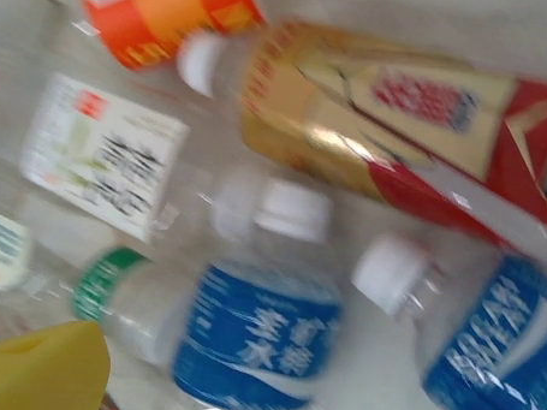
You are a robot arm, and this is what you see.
Which of the red-gold bottle at x=435, y=132 or the blue-label bottle at x=253, y=338 has the larger y coordinate if y increases upward in the image?
the red-gold bottle
If the blue-label bottle at x=253, y=338 were moved slightly rightward in the frame, would it get farther from the red-gold bottle at x=435, y=132 in the image?
no
If a tape measure were stretched from the red-gold bottle at x=435, y=132 to the blue-label bottle at x=253, y=338, which way would it unroll in the image, right or left?
left
